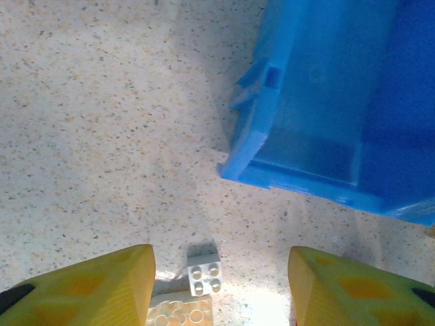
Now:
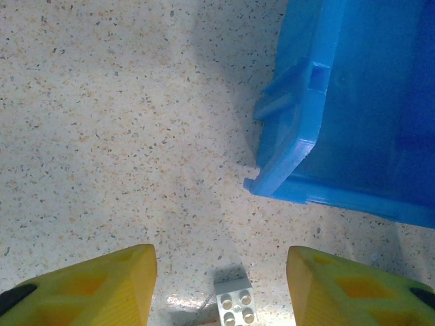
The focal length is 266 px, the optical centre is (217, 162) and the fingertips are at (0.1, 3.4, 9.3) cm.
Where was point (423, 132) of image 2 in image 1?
[386, 128]
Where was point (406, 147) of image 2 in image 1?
[370, 141]
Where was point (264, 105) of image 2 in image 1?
[236, 96]
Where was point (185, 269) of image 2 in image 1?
[161, 243]
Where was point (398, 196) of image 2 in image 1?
[360, 186]
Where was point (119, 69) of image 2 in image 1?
[104, 54]
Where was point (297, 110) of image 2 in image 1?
[255, 105]
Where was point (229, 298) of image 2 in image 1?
[199, 269]
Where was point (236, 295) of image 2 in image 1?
[205, 267]
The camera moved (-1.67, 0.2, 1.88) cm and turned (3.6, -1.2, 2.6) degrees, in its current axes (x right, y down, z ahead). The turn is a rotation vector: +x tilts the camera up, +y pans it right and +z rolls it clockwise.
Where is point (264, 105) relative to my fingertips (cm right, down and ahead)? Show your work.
Same point in image 1: (236, 96)
Lens distortion: small
Corrected for the turn = (236, 96) rotated by (-3.6, 1.2, -2.6) degrees = (239, 112)
Parallax in x = 239 - 264 = -25 px
Pixels from centre = 239 - 217 = 22 px
Depth = (focal length * move right - pixels from centre * move ahead) / parallax = (266 * (-1.67) - 22 * 1.88) / (-25) = (-444.22 - 41.36) / (-25) = -485.58 / (-25) = 19.4 cm
Right of the camera = (x - centre x) * depth / focal length = (264 - 217) * 19.4 / 266 = 3.4 cm
Down from the camera = (y - centre y) * depth / focal length = (105 - 162) * 19.4 / 266 = -4.2 cm
Offset = (right, down, depth) - fingertips = (3.4, -4.2, 19.4) - (0.1, 3.4, 9.3) = (3.3, -7.6, 10.1) cm
Between the fingers? no
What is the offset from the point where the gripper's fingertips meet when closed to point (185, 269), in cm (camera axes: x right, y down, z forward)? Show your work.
Same point in image 1: (161, 243)
Lens distortion: small
Corrected for the turn = (161, 243) rotated by (-3.6, 1.2, -2.6) degrees = (170, 264)
Parallax in x = 170 - 185 = -15 px
Pixels from centre = 170 - 217 = -47 px
Depth = (focal length * move right - pixels from centre * move ahead) / parallax = (266 * (-1.67) - (-47) * 1.88) / (-15) = (-444.22 - (-88.36)) / (-15) = -355.86 / (-15) = 23.7 cm
Right of the camera ~ -2.9 cm
Down from the camera ~ 9.7 cm
Offset = (right, down, depth) - fingertips = (-2.9, 9.7, 23.7) - (0.1, 3.4, 9.3) = (-3.0, 6.3, 14.4) cm
Between the fingers? no
